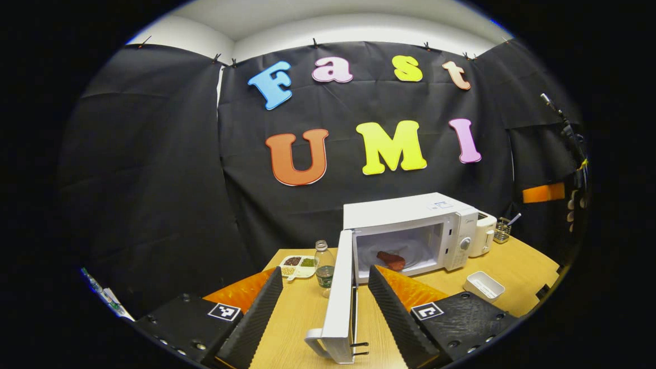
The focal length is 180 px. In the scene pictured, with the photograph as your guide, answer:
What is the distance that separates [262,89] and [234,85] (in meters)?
0.207

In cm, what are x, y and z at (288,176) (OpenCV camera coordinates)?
(-19.4, -4.7, 86.2)

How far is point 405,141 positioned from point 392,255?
647 millimetres

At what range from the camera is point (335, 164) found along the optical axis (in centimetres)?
86.7

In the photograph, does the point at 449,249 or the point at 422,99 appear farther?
the point at 422,99

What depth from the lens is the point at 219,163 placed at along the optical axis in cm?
78.5

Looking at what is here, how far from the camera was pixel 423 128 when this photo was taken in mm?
853

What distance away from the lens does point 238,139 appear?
0.836 m

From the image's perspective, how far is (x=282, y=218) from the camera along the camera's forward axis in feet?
2.814

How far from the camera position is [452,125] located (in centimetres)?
80.0

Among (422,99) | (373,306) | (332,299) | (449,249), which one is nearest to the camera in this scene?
(332,299)

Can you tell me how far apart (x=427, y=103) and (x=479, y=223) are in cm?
80.3

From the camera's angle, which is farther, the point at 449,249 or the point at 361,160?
the point at 361,160

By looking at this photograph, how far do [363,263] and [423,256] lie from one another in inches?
8.64

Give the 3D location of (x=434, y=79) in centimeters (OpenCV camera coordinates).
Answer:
(67.9, -77.4, 80.4)

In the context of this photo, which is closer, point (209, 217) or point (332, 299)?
point (332, 299)

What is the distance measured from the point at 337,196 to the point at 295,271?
17.37 inches

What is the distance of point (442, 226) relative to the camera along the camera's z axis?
1.441ft

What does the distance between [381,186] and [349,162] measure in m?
0.206

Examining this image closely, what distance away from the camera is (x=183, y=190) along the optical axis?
1.965ft

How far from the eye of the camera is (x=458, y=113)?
0.789 m

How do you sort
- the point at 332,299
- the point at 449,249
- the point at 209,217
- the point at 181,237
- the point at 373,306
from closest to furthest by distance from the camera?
the point at 332,299, the point at 373,306, the point at 449,249, the point at 181,237, the point at 209,217

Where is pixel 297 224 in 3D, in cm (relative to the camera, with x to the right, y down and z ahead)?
(-15.0, 22.4, 86.0)
